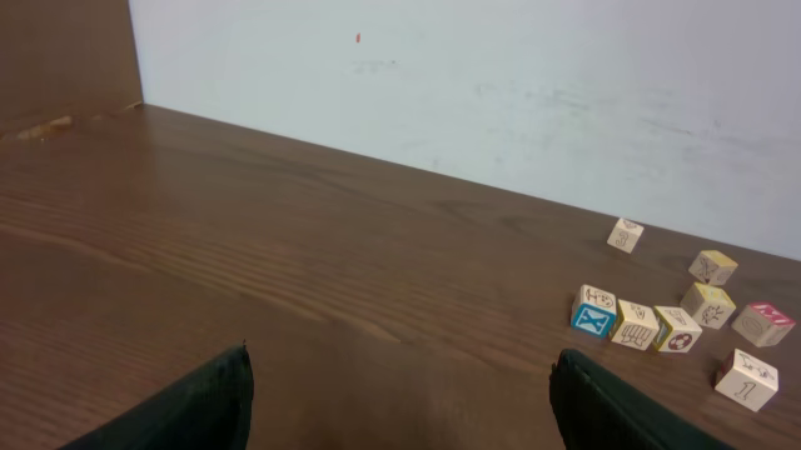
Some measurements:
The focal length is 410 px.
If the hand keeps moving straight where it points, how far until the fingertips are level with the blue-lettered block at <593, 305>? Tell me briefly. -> Estimated 219 millimetres.
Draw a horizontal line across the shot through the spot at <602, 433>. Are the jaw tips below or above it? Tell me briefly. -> In the shot, the jaw tips are above the spot at <602, 433>.
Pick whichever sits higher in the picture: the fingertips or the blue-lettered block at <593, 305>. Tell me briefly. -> The blue-lettered block at <593, 305> is higher in the picture.
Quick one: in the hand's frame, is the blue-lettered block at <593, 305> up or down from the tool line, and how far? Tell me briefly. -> It's 148 millimetres down.
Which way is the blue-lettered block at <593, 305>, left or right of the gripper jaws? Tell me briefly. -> The answer is right.
